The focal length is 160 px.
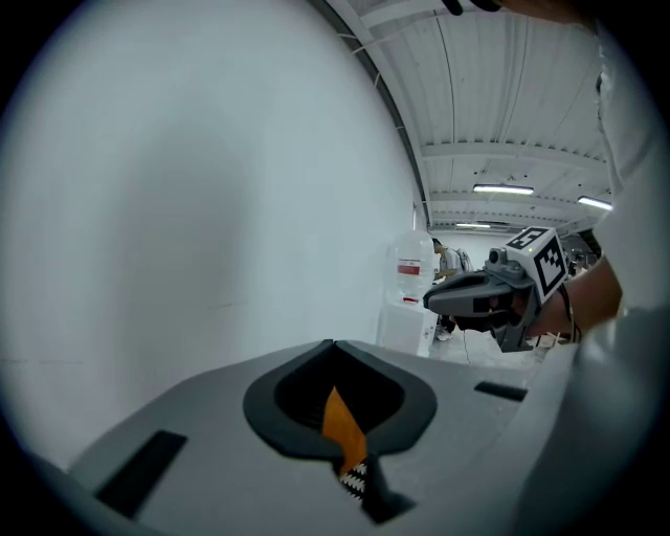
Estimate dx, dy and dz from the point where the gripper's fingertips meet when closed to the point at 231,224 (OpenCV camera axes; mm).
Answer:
(-239, -149, 211)

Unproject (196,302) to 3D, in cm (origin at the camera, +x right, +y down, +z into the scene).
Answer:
(-28.6, 7.6, 26.6)

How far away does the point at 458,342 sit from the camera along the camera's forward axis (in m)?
1.85

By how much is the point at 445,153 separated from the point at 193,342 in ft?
10.38

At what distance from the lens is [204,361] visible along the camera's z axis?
0.887 feet

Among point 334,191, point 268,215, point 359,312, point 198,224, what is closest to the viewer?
point 198,224

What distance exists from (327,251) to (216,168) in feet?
1.46

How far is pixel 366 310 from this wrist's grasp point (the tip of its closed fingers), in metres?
0.92

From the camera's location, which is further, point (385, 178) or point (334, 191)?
point (385, 178)

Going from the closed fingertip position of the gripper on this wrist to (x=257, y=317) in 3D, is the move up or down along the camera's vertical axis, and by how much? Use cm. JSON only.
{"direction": "down", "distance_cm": 8.5}

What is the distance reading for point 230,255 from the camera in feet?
1.07

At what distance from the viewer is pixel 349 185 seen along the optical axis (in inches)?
28.12

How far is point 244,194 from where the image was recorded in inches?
13.24

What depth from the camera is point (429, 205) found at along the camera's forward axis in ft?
13.03

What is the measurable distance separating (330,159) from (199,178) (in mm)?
507

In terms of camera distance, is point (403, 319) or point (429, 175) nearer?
point (403, 319)

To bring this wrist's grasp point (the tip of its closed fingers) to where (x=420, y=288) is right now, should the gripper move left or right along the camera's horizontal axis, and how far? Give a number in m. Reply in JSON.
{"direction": "right", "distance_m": 0.603}

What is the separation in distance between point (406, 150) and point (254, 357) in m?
2.98

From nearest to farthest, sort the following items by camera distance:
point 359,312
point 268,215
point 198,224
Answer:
point 198,224 < point 268,215 < point 359,312

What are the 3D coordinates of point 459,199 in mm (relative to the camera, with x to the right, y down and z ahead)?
(3266, -1727, 3259)

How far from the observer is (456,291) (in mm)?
158

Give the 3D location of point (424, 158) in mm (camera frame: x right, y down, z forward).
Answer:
(1472, -1727, 2031)

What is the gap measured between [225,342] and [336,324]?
48.3 centimetres

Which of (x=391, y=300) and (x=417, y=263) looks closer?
(x=417, y=263)

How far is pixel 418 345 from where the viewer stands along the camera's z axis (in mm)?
935

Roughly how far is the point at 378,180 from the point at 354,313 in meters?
0.92

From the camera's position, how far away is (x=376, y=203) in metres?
1.01
